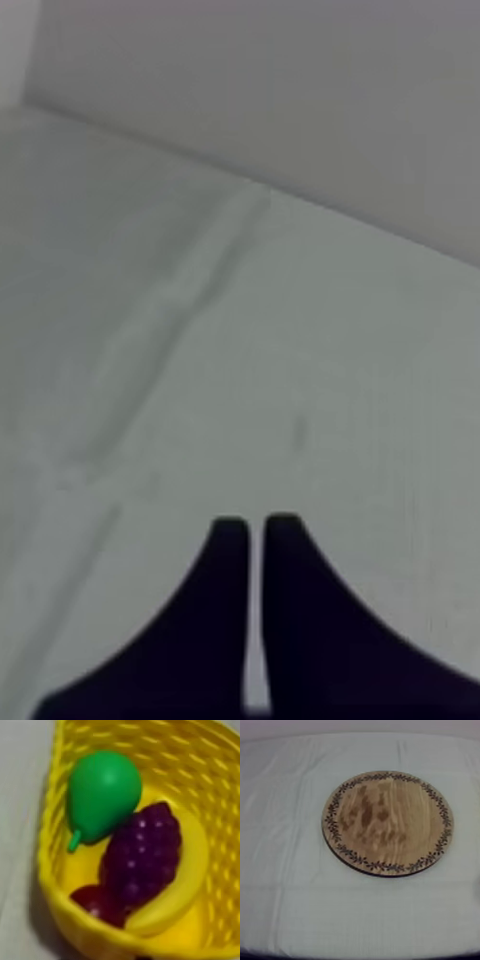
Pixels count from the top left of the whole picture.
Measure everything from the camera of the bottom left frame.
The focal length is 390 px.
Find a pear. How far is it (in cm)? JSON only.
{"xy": [103, 789], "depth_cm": 30.6}
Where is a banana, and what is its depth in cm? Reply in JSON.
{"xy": [185, 885], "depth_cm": 33.3}
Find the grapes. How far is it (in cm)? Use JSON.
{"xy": [141, 853], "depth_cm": 29.0}
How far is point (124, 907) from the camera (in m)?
0.293
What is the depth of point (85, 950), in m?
0.257
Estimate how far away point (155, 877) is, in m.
0.296
